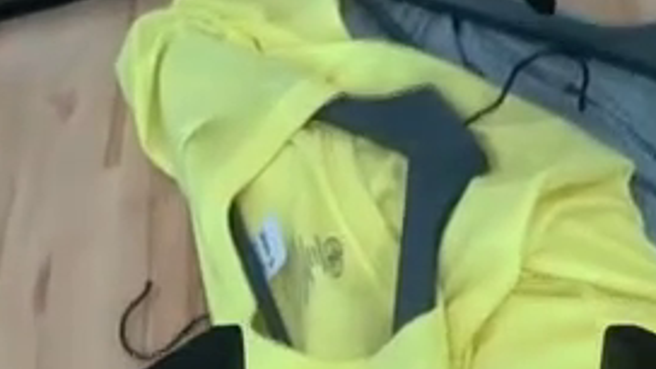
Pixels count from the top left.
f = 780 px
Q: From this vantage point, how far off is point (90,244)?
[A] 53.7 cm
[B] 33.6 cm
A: [A]
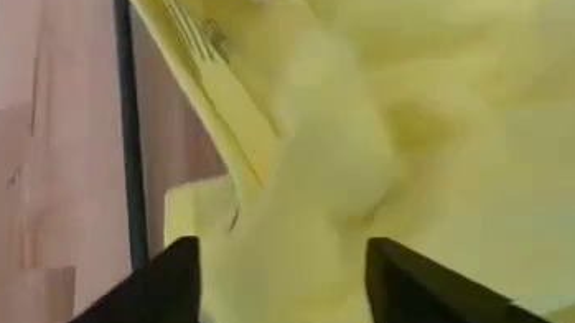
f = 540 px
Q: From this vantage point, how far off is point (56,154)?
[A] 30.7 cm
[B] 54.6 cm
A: [A]
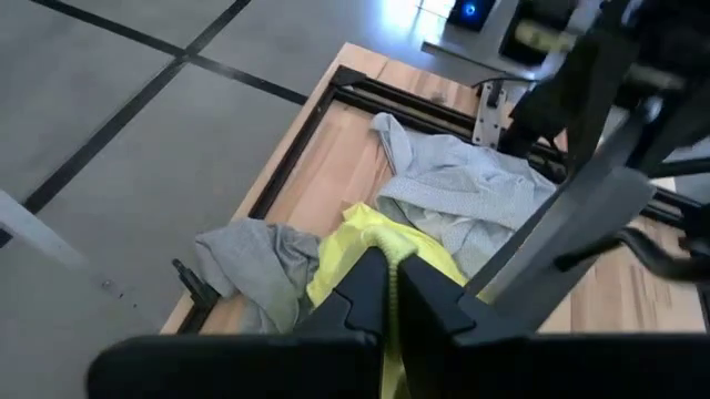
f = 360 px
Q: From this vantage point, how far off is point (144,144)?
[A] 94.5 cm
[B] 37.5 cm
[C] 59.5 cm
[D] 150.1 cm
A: [D]
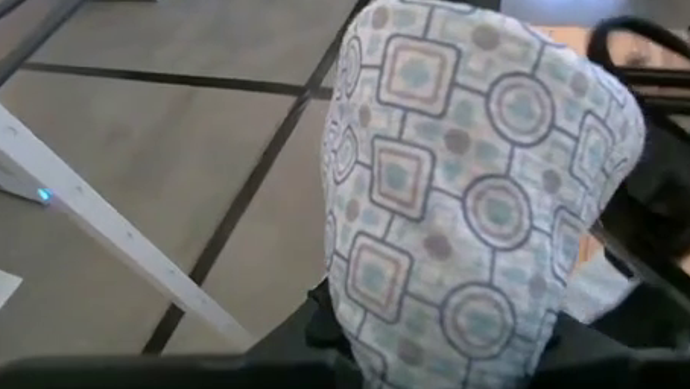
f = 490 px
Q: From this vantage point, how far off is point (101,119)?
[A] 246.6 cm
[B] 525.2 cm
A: [A]
